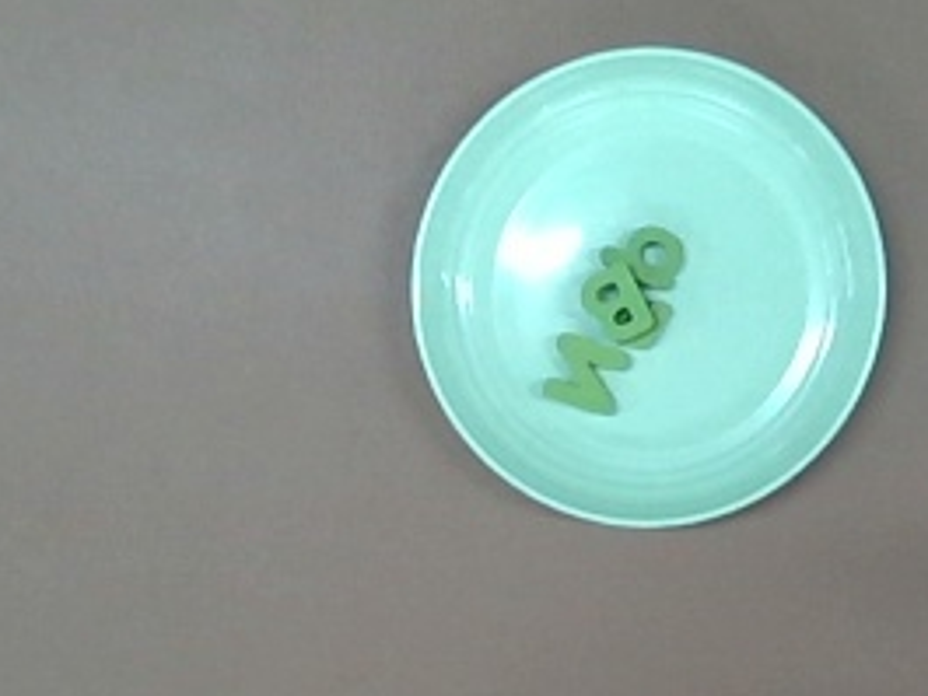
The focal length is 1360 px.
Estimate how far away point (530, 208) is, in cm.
58.9
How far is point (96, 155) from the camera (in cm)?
60.0
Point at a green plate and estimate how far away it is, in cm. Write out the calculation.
Position in the image: (632, 141)
Edges: (649, 50), (649, 526)
Size in the image = 526 − 50 = 476 px
Actual size ≈ 20.0 cm
Distance from the camera = focal length × actual size ÷ size in the image = 1360 × 20.0 ÷ 476 = 57.1 cm
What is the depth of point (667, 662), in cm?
62.0
